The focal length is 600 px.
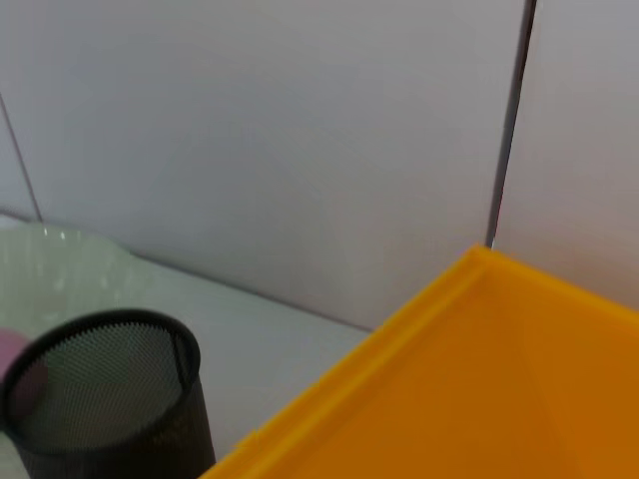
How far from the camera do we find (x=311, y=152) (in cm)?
37.4

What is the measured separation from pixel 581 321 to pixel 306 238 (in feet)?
0.635

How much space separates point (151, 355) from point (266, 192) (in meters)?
0.156

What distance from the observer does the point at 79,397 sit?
285 mm

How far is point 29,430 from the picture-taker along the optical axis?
25.6 centimetres

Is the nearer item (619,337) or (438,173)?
(619,337)

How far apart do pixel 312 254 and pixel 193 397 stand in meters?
0.177

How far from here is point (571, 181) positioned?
306 mm

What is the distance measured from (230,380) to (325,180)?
0.465 ft

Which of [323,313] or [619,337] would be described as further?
[323,313]

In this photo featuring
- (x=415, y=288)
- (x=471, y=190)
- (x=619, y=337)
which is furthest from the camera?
(x=415, y=288)

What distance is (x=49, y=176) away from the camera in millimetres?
521

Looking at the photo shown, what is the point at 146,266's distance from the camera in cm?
47.5

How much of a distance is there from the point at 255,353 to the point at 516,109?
226mm

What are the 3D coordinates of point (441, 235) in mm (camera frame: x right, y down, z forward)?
(69, -4, 361)

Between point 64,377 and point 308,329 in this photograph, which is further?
point 308,329

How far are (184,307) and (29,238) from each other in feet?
0.403

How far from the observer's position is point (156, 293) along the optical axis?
458mm

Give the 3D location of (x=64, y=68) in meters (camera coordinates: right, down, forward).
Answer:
(-0.189, -0.125, 0.440)

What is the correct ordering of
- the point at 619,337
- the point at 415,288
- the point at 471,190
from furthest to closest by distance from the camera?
1. the point at 415,288
2. the point at 471,190
3. the point at 619,337

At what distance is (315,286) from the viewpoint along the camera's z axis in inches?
17.20

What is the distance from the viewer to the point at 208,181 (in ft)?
1.413

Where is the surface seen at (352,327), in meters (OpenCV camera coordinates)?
(0.019, 0.062, 0.429)
